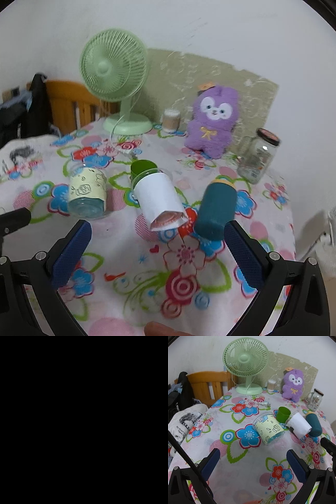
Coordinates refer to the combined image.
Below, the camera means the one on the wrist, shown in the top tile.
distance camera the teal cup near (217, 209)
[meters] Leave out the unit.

0.241

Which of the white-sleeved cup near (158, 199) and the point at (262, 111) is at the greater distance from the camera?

point at (262, 111)

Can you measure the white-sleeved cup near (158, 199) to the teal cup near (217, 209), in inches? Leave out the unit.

3.8

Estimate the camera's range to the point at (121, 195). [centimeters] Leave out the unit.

29.3

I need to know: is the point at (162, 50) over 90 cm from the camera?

no

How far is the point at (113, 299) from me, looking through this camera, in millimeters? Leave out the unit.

145

